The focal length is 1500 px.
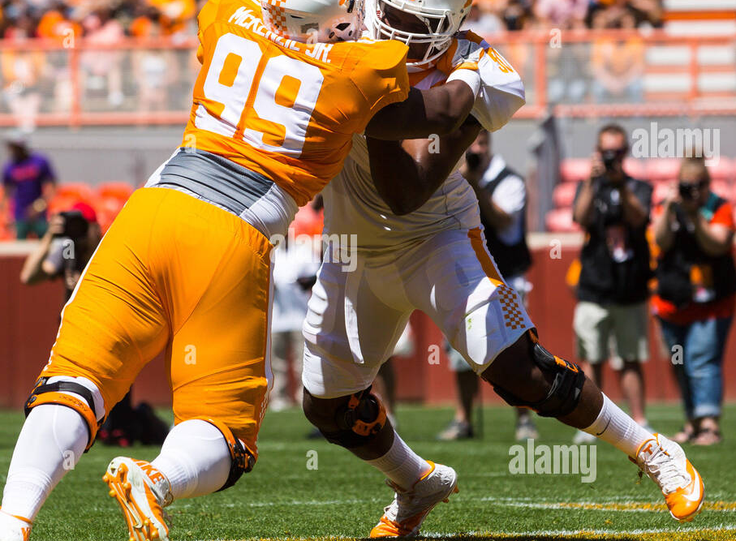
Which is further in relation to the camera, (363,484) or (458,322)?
(363,484)

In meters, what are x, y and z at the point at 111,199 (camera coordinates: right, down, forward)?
(-2.56, -0.71, 14.96)

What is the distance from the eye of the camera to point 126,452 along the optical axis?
379 inches

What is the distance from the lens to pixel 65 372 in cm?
433

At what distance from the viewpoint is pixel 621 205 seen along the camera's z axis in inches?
402

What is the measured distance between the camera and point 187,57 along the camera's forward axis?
15.2 m

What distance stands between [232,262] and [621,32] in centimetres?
1175

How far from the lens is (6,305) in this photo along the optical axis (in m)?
13.8

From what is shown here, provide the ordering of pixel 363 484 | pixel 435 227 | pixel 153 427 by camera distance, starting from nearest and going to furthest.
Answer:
1. pixel 435 227
2. pixel 363 484
3. pixel 153 427

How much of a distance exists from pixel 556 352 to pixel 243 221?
377 inches

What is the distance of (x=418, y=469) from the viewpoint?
549cm

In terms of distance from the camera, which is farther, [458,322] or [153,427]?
[153,427]

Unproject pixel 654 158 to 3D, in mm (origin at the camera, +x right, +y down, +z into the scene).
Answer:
(2974, -1163, 15743)

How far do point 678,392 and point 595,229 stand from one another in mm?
4068

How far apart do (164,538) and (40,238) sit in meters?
10.5

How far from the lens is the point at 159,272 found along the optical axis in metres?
4.38

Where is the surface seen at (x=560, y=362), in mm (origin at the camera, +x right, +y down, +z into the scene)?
(651, 314, 5114)

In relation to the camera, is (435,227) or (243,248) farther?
(435,227)

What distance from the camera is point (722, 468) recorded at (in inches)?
321

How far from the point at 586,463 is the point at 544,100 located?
6.88 metres

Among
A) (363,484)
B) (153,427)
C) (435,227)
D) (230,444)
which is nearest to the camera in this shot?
(230,444)

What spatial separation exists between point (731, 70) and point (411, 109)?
11.0 metres

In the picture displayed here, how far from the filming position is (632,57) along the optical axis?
1483cm
